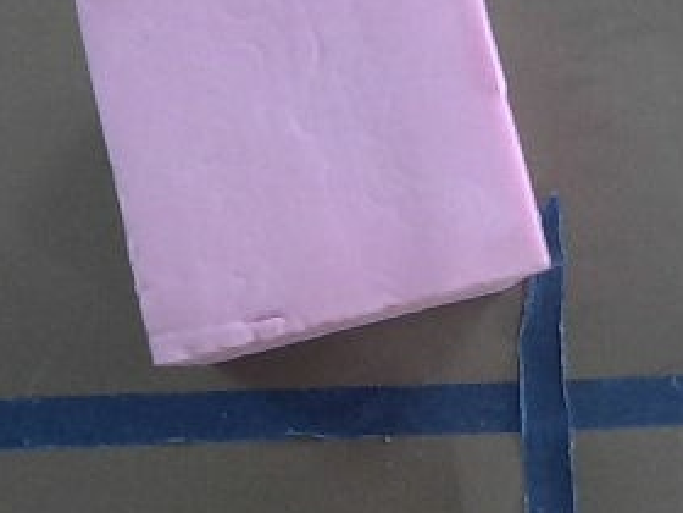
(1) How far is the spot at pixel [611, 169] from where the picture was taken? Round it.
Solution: 23 cm
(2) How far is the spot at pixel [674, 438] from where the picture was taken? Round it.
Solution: 22 cm
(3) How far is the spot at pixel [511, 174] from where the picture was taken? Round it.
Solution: 17 cm
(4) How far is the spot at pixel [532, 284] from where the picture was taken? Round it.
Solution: 22 cm
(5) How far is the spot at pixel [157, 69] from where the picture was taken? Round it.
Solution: 17 cm
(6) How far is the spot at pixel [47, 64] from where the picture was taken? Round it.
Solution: 23 cm
